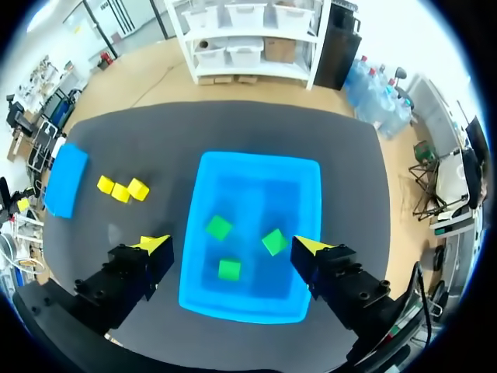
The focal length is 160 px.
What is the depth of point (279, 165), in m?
0.225
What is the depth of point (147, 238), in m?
0.243
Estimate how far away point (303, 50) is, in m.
1.135
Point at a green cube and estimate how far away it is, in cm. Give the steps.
Pixel: (275, 242)
Endpoints: (266, 248), (283, 236)
Apparent size = √((283 − 266)² + (248 − 236)²) = 21 px
Physical size ≈ 2.9 cm
Distance = focal length × physical size ÷ apparent size = 160 × 2.9 ÷ 21 = 22.1 cm
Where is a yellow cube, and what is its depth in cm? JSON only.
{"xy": [137, 188], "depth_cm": 27.5}
